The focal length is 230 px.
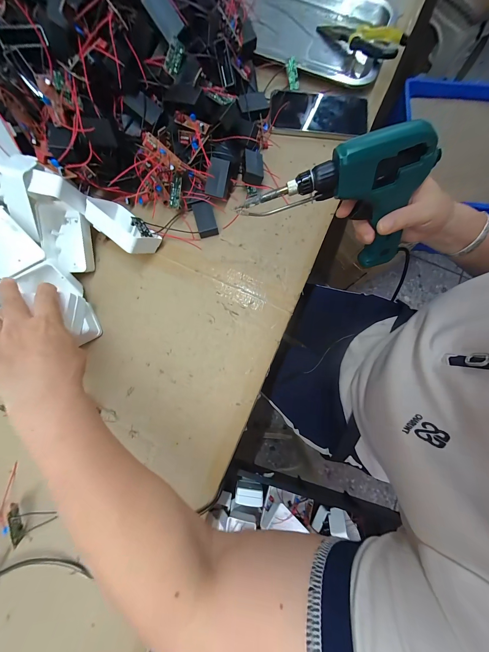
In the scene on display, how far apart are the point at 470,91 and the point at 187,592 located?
1726mm

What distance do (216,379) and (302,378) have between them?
0.788 ft

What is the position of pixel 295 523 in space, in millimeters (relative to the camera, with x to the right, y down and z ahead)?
(95, 368, 433)

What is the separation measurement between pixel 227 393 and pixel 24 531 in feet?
0.920

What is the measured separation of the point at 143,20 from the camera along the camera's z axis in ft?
0.996

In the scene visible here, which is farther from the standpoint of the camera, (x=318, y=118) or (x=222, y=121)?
(x=318, y=118)

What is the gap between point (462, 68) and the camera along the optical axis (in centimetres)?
107.4

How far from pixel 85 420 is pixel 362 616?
0.729 ft

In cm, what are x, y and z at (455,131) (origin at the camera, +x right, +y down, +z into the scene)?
(93.6, -86.4, 103.2)

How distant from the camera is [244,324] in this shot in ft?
1.078

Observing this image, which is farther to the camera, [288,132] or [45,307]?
[288,132]

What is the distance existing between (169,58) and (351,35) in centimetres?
36.0

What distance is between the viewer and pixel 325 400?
46.1cm

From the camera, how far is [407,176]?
0.222 metres

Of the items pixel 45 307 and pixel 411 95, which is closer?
pixel 45 307

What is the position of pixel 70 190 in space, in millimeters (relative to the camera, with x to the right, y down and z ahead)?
(-210, -163, 281)

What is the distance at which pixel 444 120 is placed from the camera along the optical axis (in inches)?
40.51

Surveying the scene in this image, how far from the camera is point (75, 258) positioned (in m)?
0.332

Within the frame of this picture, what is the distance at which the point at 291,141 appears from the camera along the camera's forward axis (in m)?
0.391

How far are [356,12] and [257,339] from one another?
65.1 centimetres

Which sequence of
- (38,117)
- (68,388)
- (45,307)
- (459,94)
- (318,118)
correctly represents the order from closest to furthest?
(68,388) < (45,307) < (38,117) < (318,118) < (459,94)

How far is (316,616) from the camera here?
0.408ft

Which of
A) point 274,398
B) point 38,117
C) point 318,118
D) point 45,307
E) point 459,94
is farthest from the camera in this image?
point 459,94
